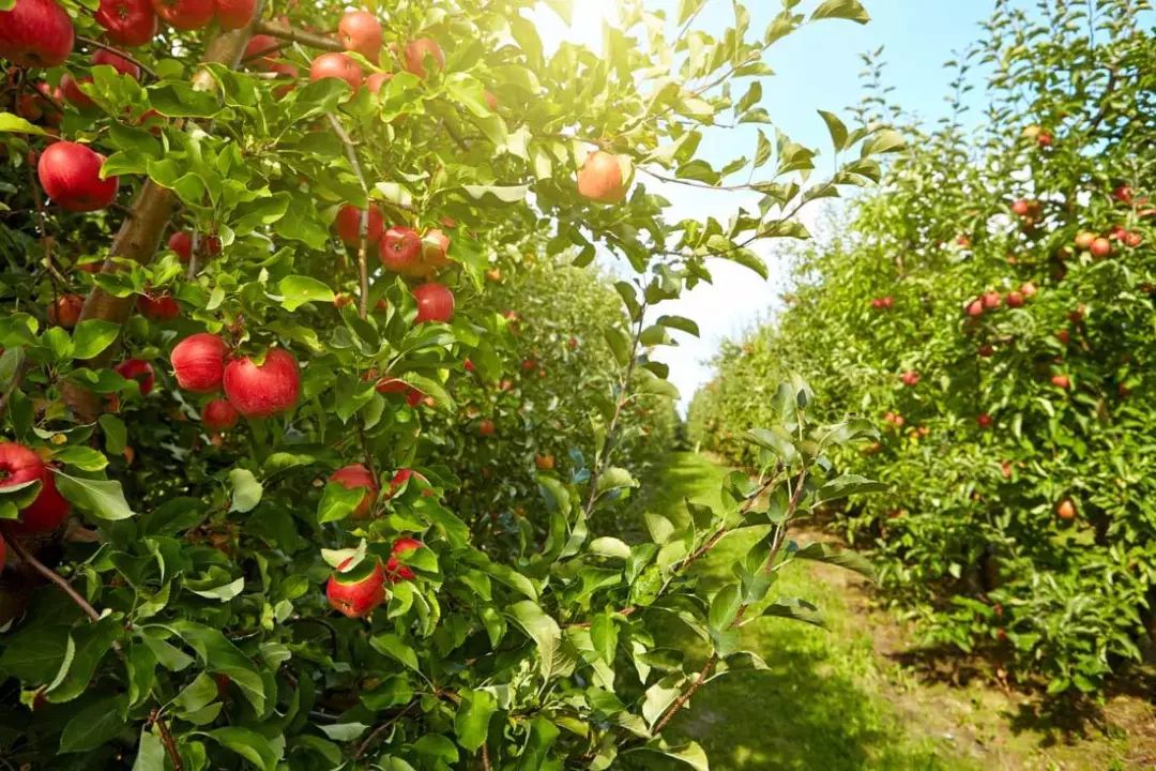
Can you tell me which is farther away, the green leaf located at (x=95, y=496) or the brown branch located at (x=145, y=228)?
The brown branch, I'd say.
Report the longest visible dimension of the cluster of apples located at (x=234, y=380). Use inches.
Around 5.1 in long.
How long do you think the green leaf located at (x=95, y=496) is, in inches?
It's about 2.9 in long.
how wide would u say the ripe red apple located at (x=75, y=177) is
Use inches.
About 3.4 in.
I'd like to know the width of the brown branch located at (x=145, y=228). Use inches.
Looks like 1.6 in.
